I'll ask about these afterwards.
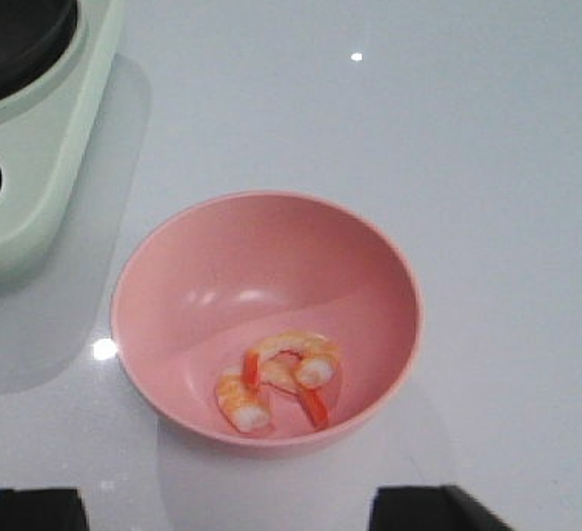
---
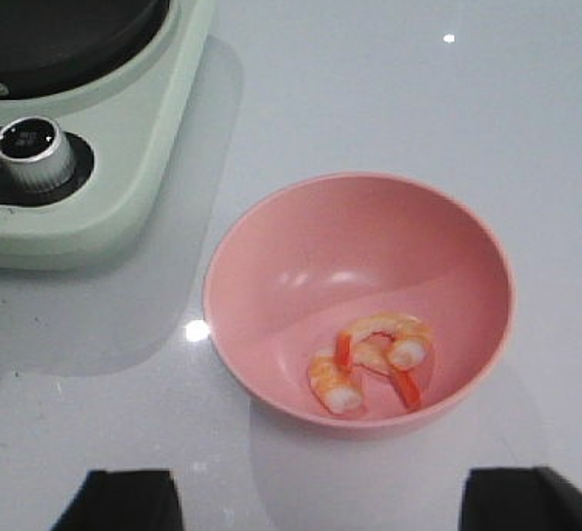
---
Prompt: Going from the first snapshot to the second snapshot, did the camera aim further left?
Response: yes

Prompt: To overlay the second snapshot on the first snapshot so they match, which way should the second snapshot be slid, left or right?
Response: left

